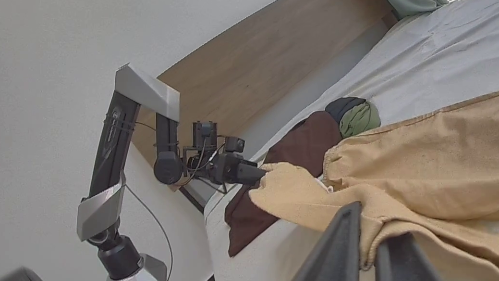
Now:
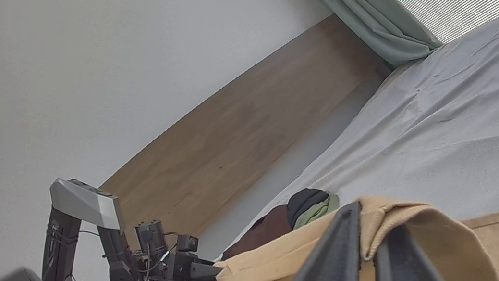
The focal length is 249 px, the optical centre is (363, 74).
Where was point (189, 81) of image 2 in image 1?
[220, 5]
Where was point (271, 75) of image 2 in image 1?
[295, 8]
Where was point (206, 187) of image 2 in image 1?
[233, 103]
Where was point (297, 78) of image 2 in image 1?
[318, 14]
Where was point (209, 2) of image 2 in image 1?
out of view
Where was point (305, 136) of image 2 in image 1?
[322, 66]
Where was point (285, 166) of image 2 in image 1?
[304, 90]
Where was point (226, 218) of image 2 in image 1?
[249, 133]
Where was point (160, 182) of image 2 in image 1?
[188, 97]
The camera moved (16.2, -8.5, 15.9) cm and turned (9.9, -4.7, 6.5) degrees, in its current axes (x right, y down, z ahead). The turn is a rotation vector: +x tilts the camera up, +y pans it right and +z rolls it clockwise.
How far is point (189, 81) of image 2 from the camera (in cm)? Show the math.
In image 1: (220, 5)
Lens distortion: too large to triangulate
Estimated depth ≈ 94.4 cm
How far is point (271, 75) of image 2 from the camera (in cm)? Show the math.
In image 1: (295, 8)
Lens distortion: small
With the camera's turn undone = (295, 8) rotated by (-9.9, 4.7, -6.5) degrees = (314, 60)
Shift in x = 314 - 271 = 43 px
Pixels from centre = 314 - 363 = -49 px
Depth = (focal length * move right - pixels from centre * move ahead) / shift = (249 * 16.2 - (-49) * 15.9) / 43 = (4033.8 - (-779.1)) / 43 = 4812.9 / 43 = 111.9 cm
